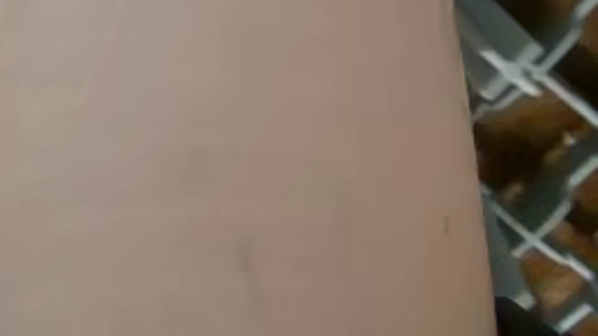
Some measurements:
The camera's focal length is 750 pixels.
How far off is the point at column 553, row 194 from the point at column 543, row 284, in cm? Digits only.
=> 4.6
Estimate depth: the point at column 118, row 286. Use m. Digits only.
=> 0.069
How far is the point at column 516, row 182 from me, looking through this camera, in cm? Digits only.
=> 25.4
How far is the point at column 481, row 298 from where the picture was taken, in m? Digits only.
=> 0.086
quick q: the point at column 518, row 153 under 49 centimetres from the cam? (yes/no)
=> Yes.
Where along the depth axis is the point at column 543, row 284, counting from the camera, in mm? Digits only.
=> 272
